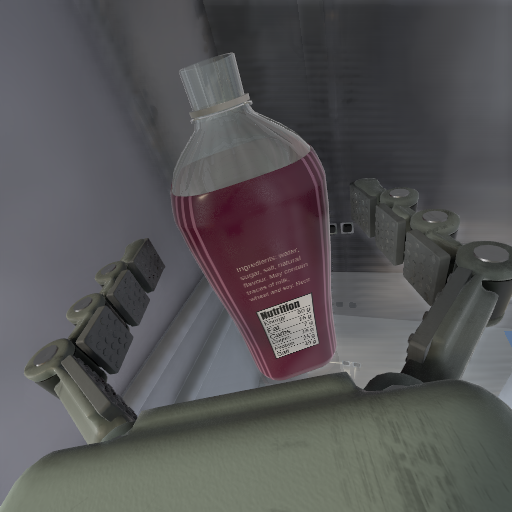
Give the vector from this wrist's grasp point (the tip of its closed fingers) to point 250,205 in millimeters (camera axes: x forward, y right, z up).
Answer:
(-27, 1, 7)

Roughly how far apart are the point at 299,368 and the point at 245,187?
0.161m

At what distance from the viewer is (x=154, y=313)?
301 mm

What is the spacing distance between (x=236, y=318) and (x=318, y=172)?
106 mm

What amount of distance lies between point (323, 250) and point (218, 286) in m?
0.066

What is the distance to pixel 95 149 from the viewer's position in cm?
23.9

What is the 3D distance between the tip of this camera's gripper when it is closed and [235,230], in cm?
2.4

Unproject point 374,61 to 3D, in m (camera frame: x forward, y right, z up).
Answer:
(0.186, 0.087, 0.142)

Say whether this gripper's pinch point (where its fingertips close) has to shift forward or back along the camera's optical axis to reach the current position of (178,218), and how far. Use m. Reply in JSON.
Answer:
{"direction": "back", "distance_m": 0.019}

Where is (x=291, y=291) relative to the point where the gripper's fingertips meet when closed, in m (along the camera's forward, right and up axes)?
(0.010, 0.026, -0.039)

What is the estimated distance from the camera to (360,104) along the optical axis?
0.671 feet

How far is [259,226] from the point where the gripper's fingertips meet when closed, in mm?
22

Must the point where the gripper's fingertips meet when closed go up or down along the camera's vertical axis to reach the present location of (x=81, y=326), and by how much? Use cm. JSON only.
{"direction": "down", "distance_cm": 4.4}

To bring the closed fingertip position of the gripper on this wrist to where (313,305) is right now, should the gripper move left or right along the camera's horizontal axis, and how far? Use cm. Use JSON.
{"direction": "right", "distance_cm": 4.3}

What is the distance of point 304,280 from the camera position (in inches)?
6.13

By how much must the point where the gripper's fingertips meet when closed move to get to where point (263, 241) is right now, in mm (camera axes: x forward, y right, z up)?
(-16, 7, -9)

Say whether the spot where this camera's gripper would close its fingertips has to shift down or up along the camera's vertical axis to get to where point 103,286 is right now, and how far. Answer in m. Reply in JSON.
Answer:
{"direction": "down", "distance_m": 0.031}

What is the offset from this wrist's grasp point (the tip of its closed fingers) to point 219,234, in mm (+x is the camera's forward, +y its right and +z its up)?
(-23, -14, -6)

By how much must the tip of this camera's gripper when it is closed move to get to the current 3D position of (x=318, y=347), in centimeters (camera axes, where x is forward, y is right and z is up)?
(5.2, 5.3, -8.9)

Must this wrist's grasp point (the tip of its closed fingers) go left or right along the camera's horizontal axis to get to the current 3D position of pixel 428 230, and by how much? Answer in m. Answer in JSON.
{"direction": "right", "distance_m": 0.063}
